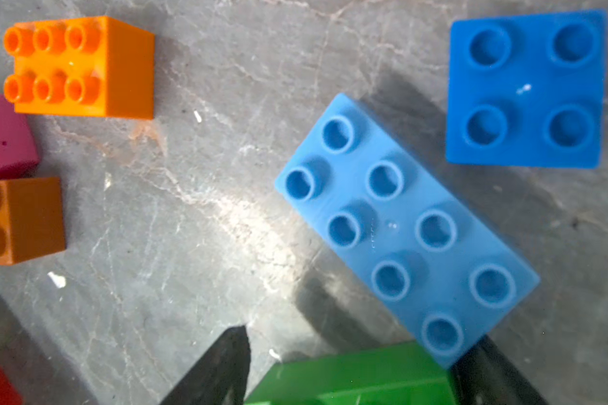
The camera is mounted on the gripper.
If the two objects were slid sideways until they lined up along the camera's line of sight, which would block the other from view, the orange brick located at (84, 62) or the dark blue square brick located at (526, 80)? The dark blue square brick.
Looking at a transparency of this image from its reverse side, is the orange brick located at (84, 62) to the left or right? Right.
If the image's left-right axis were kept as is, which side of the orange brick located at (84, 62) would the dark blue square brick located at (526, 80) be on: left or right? Right.
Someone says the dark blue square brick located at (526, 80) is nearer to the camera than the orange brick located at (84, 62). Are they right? Yes.
